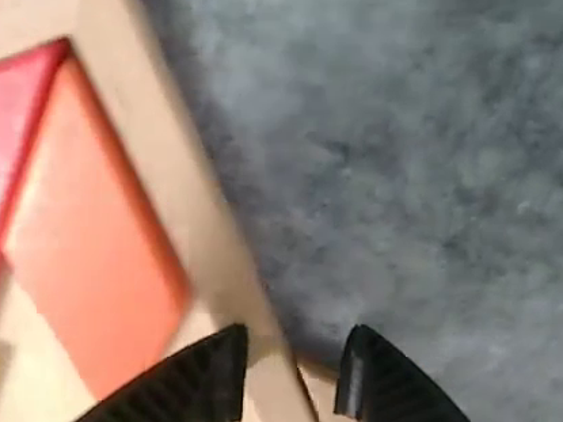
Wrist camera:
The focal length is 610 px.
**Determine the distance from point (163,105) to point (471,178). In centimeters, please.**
5.0 centimeters

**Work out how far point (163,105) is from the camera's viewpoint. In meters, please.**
0.094 meters

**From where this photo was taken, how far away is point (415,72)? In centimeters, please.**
9.2 centimeters

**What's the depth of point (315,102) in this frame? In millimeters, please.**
94 millimeters

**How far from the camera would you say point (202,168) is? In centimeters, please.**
9.9 centimeters

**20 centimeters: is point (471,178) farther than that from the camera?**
nope

